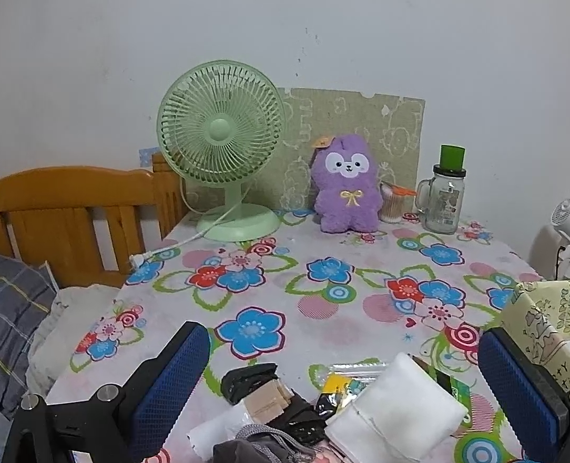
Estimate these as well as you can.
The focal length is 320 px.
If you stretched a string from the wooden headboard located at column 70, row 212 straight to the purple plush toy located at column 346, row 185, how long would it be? 73.8 cm.
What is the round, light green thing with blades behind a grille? An electric fan
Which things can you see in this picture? There is a green fan, a purple plush toy, a glass jar with a green lid, a patterned board, a floral tablecloth, a wooden headboard and a white packet.
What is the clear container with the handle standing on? A floral tablecloth
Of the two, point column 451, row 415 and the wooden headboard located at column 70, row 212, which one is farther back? The wooden headboard located at column 70, row 212.
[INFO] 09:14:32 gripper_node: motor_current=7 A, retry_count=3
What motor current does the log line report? 7 A
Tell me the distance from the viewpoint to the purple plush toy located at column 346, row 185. 62.5 cm.
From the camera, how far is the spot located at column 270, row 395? 22.4 cm.
